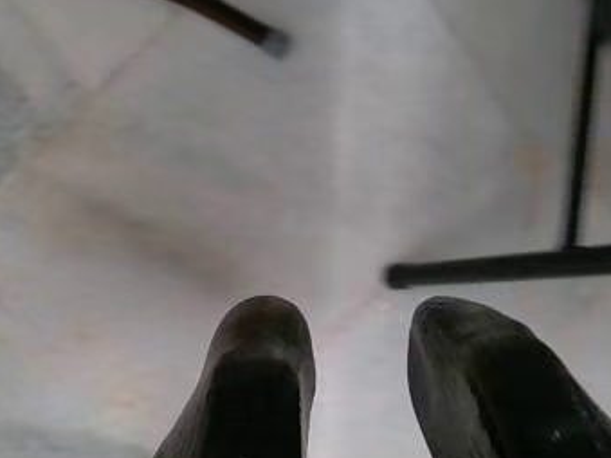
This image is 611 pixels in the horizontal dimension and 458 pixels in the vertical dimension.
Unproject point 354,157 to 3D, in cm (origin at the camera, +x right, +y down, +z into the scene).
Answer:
(4.5, -6.5, 68.2)

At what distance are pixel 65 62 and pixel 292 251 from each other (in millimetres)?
278

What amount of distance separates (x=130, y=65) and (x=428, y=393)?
64.6 cm

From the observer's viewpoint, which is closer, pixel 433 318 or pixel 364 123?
pixel 433 318

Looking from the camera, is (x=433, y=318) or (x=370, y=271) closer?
(x=433, y=318)

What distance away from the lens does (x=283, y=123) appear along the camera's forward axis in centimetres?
68.4

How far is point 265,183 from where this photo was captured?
2.211ft

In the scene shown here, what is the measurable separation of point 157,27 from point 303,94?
152mm

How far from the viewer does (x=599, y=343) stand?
0.673 m

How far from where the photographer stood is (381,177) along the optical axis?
2.230 feet

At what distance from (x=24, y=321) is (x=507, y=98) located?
0.492 m

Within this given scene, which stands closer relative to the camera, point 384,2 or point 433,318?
point 433,318

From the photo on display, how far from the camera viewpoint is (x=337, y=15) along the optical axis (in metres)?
0.704

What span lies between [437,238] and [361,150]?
107mm

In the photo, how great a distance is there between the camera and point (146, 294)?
2.140 ft

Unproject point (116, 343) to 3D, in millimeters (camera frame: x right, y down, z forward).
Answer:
(-170, 103, 644)

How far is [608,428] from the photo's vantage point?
68 millimetres

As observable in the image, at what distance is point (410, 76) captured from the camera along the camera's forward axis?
0.697 meters

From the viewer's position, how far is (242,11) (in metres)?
0.701

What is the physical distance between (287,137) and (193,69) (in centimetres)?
11.0

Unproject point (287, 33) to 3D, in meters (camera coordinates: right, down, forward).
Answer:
(-0.017, -0.183, 0.697)
